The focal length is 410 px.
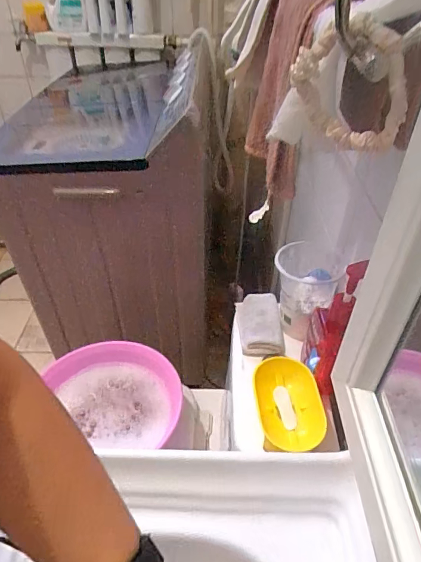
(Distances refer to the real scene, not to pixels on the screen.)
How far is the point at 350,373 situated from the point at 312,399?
376 mm

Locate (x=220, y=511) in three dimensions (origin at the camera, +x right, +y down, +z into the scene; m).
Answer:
(0.012, 0.290, 0.512)

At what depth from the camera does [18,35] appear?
1.889 metres

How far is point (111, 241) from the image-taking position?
4.084 ft

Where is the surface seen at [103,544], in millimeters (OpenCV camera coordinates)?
(-73, 181, 279)

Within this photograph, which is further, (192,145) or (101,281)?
(101,281)

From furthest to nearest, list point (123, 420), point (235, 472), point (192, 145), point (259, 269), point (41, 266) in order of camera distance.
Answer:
point (259, 269)
point (41, 266)
point (192, 145)
point (123, 420)
point (235, 472)

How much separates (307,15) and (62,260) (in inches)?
42.71

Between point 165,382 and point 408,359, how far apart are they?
58.9 centimetres

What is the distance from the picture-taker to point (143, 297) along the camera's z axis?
148.2cm

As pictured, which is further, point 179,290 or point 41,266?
point 179,290

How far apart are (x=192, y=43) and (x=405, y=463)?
1.453 metres

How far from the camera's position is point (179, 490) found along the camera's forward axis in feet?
1.704

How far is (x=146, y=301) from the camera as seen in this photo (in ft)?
4.939

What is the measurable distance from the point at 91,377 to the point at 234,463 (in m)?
0.548

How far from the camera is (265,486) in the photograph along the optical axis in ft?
1.703

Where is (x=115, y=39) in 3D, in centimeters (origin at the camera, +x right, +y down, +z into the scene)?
(-46.1, -117.1, 197.0)

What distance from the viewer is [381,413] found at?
24.2 cm

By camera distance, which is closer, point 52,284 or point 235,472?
point 235,472

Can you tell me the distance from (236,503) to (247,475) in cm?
3.6

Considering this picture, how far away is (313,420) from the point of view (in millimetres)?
595

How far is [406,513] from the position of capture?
0.235 m

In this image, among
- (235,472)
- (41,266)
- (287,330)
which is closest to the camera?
(235,472)
